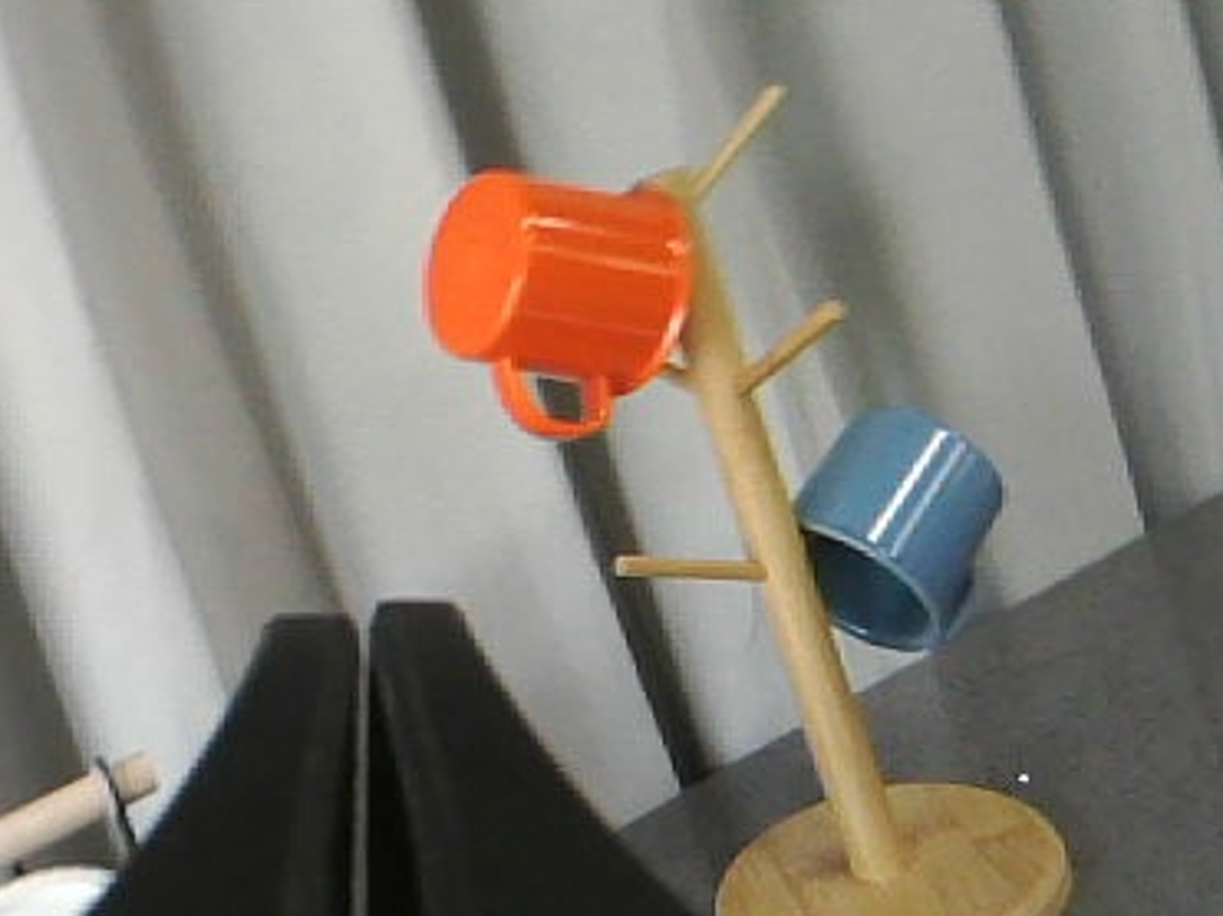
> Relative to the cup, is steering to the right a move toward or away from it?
toward
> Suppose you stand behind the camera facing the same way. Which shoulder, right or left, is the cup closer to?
right
